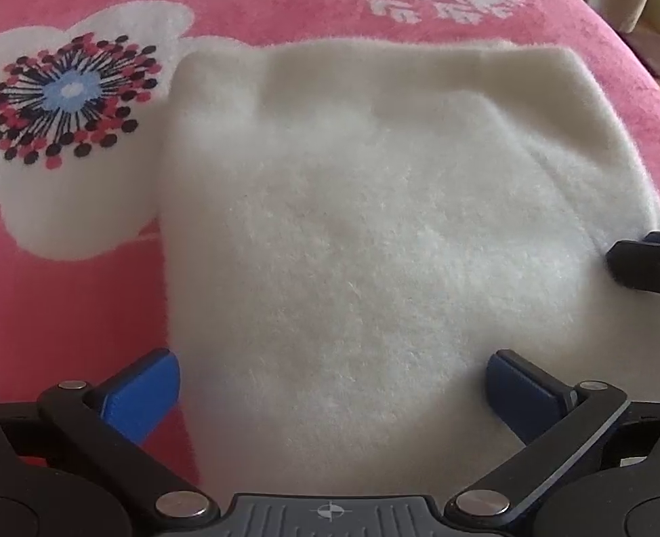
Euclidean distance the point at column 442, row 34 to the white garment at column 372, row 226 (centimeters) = 23.2
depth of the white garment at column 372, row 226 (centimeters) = 17.3
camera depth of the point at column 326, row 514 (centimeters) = 6.4
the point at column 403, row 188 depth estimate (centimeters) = 18.4
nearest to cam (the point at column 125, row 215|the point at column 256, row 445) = point at column 256, row 445
